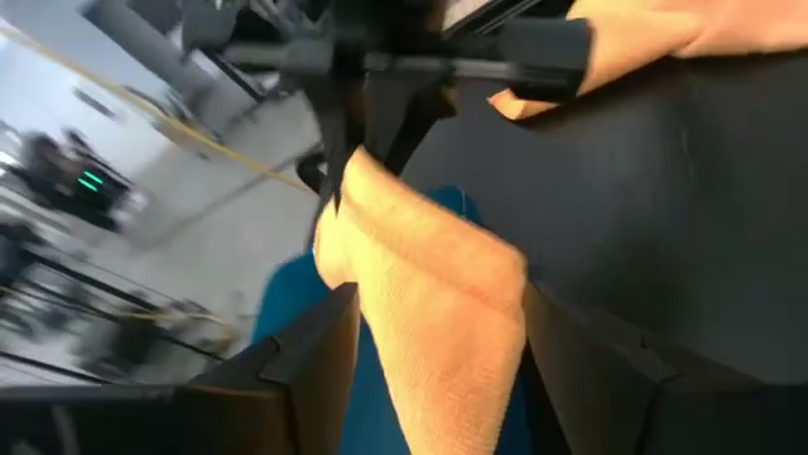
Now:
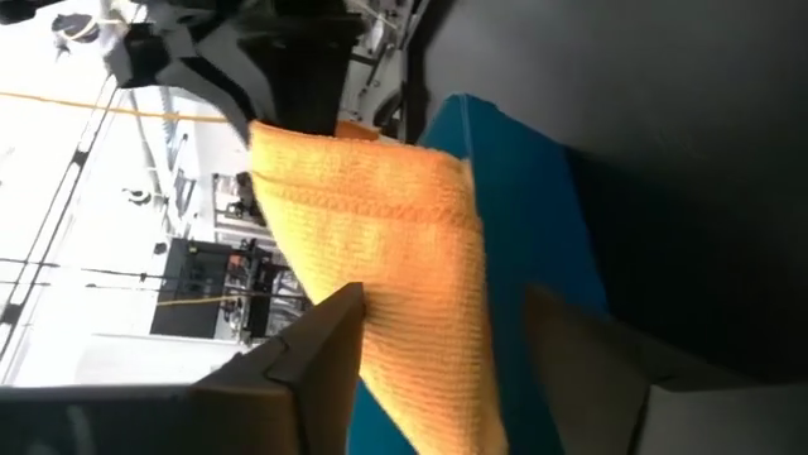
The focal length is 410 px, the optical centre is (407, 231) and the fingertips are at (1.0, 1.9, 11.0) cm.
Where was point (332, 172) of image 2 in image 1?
[424, 234]
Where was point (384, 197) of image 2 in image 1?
[463, 274]
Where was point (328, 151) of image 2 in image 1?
[426, 213]
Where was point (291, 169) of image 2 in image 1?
[385, 214]
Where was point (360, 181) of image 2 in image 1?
[445, 251]
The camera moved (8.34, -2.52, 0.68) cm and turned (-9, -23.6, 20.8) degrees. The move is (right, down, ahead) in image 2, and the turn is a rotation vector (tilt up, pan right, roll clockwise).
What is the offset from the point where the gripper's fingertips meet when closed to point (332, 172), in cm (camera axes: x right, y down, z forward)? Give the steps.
In image 1: (424, 234)
Lens distortion: small
With the camera's turn undone = (424, 234) rotated by (9, 23.6, -20.8) degrees = (592, 126)
Parallax in x = 592 - 332 = 260 px
Pixels from centre = 592 - 407 = 185 px
Depth = (focal length * move right - pixels from centre * move ahead) / parallax = (410 * 8.34 - 185 * 0.68) / 260 = (3419.4 - 125.8) / 260 = 3293.6 / 260 = 12.7 cm
Right of the camera = (x - centre x) * depth / focal length = (332 - 407) * 12.7 / 410 = -2.3 cm
Down from the camera = (y - centre y) * depth / focal length = (172 - 231) * 12.7 / 410 = -1.8 cm
From the fingertips = (right, down, depth) - fingertips = (-2.3, -1.8, 12.7) - (1.0, 1.9, 11.0) = (-3.3, -3.7, 1.7) cm
Would closing now pinch that exact spot? no
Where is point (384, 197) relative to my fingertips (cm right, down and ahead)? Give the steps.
In image 1: (463, 274)
Lens distortion: small
With the camera's turn undone = (463, 274) rotated by (9, 23.6, -20.8) degrees = (655, 151)
Parallax in x = 655 - 384 = 271 px
Pixels from centre = 655 - 407 = 248 px
Depth = (focal length * move right - pixels from centre * move ahead) / parallax = (410 * 8.34 - 248 * 0.68) / 271 = (3419.4 - 168.64) / 271 = 3250.76 / 271 = 12.0 cm
Right of the camera = (x - centre x) * depth / focal length = (384 - 407) * 12.0 / 410 = -0.7 cm
Down from the camera = (y - centre y) * depth / focal length = (197 - 231) * 12.0 / 410 = -1.0 cm
From the fingertips = (right, down, depth) - fingertips = (-0.7, -1.0, 12.0) - (1.0, 1.9, 11.0) = (-1.7, -2.9, 1.0) cm
Would closing now pinch that exact spot? no
